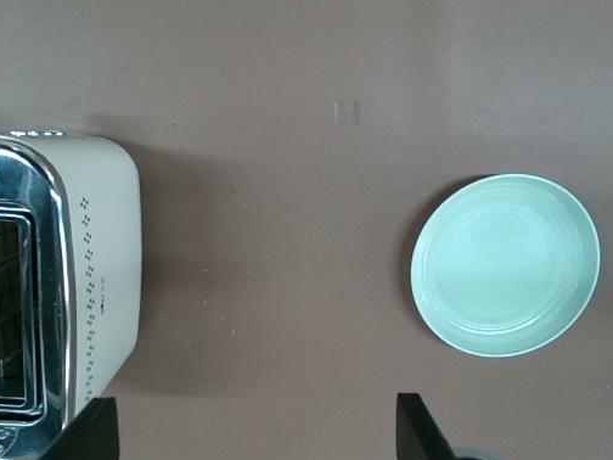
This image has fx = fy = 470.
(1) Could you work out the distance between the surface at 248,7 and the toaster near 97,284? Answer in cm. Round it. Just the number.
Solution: 30
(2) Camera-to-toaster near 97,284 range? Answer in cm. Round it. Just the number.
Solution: 37
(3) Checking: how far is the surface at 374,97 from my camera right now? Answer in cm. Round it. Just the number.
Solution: 48
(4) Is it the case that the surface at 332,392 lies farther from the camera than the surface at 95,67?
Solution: Yes.
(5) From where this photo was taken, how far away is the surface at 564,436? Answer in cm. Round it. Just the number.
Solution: 57
